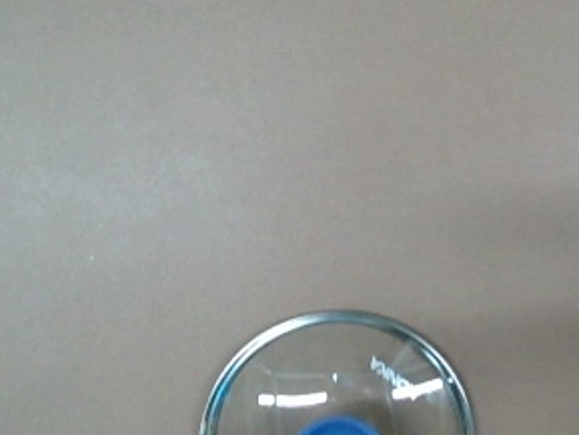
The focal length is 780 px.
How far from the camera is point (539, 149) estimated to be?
48.1cm

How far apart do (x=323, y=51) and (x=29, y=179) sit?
19.8 centimetres

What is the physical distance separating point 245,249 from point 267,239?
0.015 metres

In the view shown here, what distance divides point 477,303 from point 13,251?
291 millimetres

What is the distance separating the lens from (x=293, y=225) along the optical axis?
1.629ft

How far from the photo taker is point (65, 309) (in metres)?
0.510

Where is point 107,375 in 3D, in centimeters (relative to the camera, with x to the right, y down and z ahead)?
(-11.2, 10.0, 50.8)

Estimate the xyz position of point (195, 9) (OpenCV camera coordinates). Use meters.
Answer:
(-0.056, -0.129, 0.501)

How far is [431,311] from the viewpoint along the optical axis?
1.603 ft

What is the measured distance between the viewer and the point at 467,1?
48.5 cm

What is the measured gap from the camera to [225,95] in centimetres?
50.0

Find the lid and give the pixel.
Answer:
(339, 419)

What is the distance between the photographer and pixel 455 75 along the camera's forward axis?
48.6 cm

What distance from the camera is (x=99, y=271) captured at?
508 mm

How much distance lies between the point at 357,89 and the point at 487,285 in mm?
150
